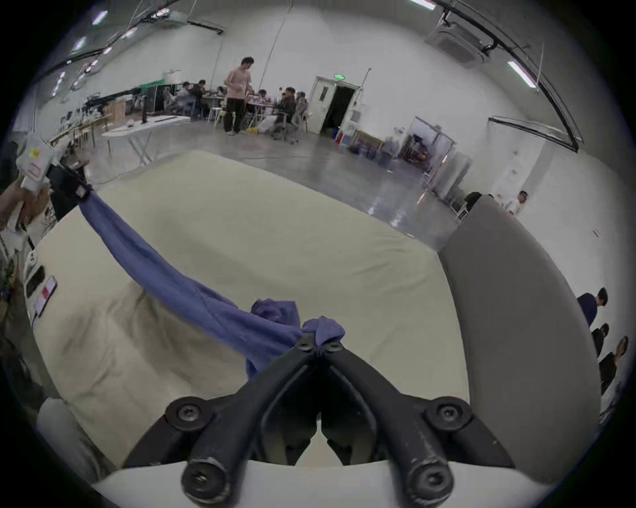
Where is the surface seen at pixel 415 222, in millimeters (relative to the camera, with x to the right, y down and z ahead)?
(1622, -535, 2840)

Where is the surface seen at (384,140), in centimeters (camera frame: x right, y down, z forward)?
(219.7, -376.5, 522.3)

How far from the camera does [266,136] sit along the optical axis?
3.83m

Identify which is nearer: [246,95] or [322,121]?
[246,95]

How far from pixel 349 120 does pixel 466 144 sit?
418.5cm

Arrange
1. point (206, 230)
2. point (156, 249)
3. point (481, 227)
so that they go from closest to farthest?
point (156, 249) → point (206, 230) → point (481, 227)

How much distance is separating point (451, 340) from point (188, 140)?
4279 mm

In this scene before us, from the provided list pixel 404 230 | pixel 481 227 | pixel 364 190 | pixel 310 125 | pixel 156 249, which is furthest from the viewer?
pixel 310 125

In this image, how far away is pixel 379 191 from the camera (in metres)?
3.23

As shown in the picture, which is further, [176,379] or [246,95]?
[246,95]

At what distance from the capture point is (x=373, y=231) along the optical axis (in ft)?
3.19

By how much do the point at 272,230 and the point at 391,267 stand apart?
526mm

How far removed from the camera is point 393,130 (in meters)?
4.99

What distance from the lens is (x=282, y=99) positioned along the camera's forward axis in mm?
3319

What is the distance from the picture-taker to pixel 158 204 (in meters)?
0.60

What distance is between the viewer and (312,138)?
16.677ft

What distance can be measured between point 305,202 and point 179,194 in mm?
633

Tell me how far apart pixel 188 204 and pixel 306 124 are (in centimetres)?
620.4

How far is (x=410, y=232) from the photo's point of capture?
242.9cm

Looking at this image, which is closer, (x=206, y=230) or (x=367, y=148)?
(x=206, y=230)

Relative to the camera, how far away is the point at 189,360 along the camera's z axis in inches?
12.39

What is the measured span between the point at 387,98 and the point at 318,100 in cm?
225.6

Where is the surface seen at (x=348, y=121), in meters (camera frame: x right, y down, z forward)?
(0.982, -4.266, 5.031)
